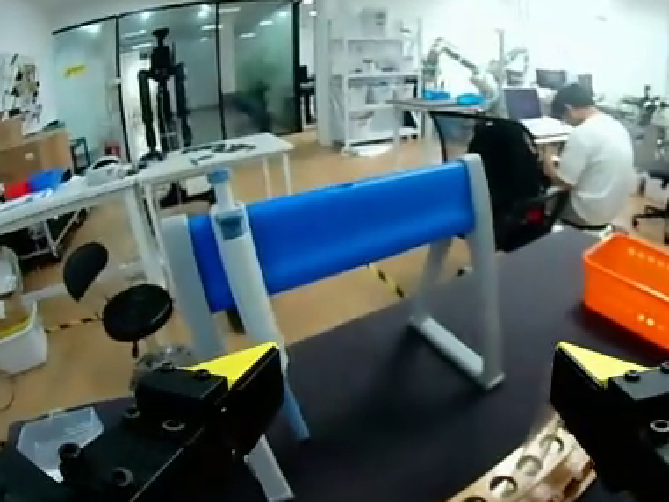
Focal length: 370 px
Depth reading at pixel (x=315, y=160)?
About 4.28 m.
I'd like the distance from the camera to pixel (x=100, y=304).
About 1.96 m.
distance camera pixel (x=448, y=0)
About 4.40 m.
